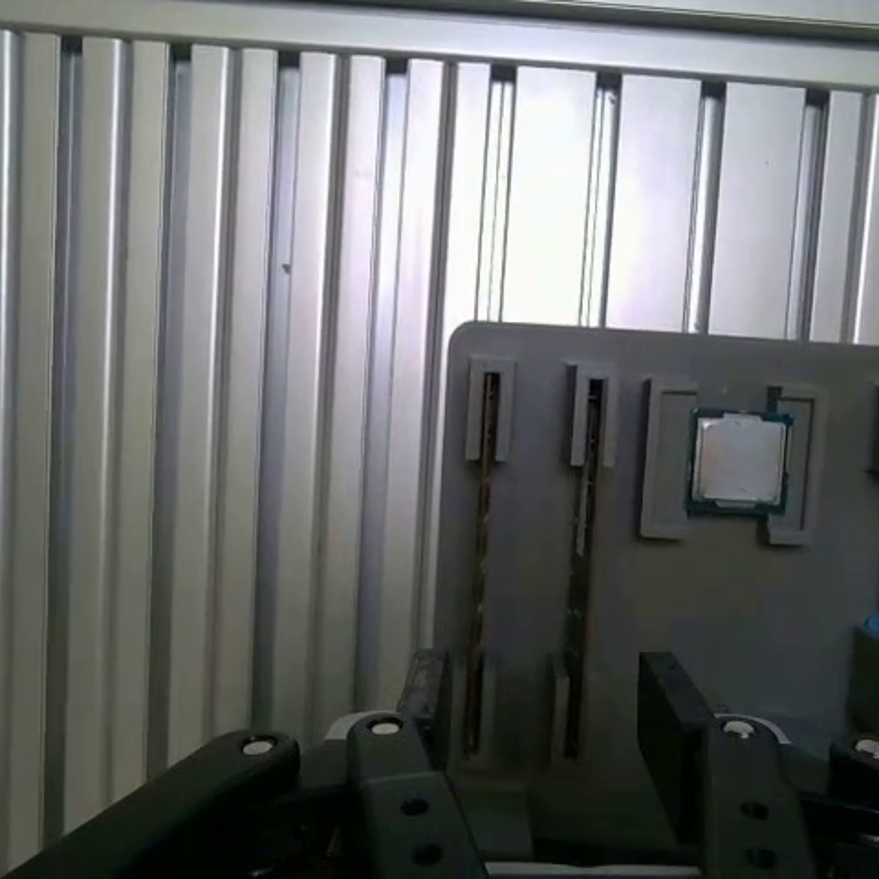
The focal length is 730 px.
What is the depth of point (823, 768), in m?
0.109
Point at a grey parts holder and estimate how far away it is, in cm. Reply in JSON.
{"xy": [759, 599], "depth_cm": 27.3}
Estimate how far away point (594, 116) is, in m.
0.268
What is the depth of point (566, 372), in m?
0.266
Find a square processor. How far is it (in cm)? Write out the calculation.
Position in the image: (738, 447)
Edges: (736, 511), (743, 412)
Size in the image = sqrt((743 - 736)^2 + (511 - 412)^2) = 99 px
Real size ≈ 3.6 cm
Distance = focal length * real size / size in the image = 730 * 3.6 / 99 = 26.5 cm
